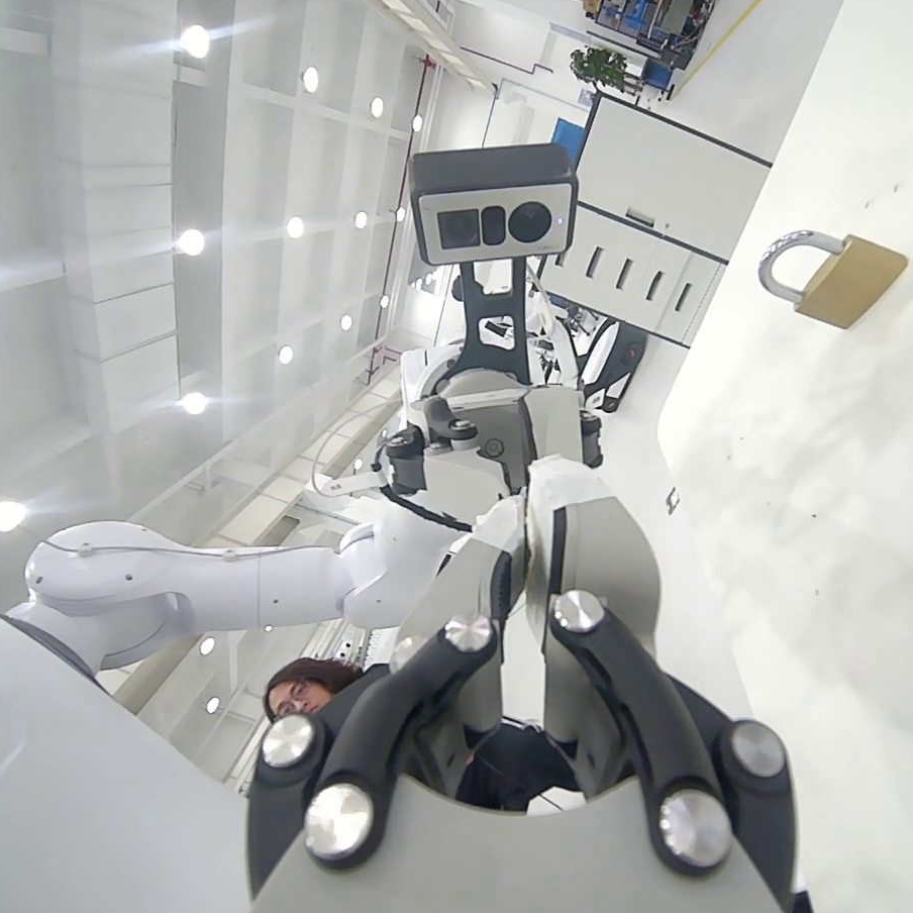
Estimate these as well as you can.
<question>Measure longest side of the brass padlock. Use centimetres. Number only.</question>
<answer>6.3</answer>
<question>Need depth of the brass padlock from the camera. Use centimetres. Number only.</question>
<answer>24.0</answer>
